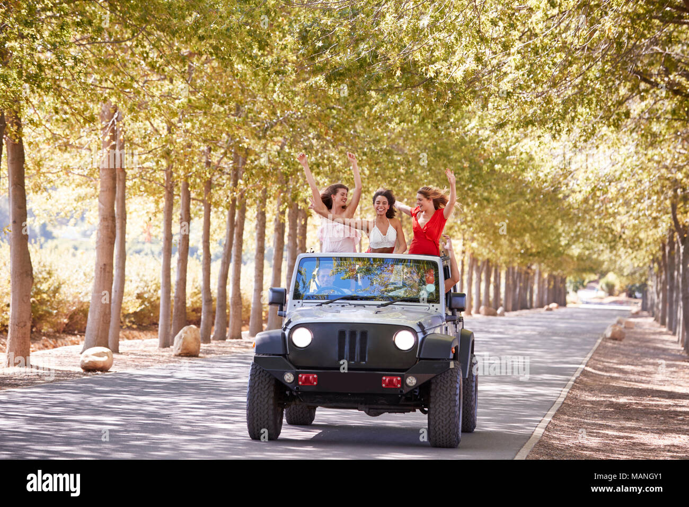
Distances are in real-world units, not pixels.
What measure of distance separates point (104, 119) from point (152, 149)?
4.36 ft

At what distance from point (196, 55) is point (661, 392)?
13.2 metres

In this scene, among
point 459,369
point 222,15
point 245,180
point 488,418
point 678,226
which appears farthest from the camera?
point 678,226

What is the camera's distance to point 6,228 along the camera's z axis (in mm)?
16484

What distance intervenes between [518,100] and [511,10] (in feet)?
7.85

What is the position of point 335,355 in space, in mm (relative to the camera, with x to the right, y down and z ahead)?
(-86, 1005, 8938)

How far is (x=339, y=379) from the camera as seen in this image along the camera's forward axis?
888cm

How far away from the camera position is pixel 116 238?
23.7 meters

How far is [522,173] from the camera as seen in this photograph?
2772cm

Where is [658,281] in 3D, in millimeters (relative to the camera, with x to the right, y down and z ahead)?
(23415, 2114, 67625)

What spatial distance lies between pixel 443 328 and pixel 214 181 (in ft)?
65.1

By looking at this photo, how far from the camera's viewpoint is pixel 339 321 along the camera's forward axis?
29.6ft

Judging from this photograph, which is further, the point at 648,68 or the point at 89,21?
the point at 648,68

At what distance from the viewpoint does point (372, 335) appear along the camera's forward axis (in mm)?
8938

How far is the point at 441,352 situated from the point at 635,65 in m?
9.10

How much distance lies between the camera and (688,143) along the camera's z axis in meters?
22.0

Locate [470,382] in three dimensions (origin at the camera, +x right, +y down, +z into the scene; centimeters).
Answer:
(145, 148, 1042)

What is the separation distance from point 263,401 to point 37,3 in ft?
25.0

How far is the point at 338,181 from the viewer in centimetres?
2708

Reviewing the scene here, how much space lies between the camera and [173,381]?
15648mm

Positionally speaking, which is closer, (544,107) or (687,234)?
(544,107)
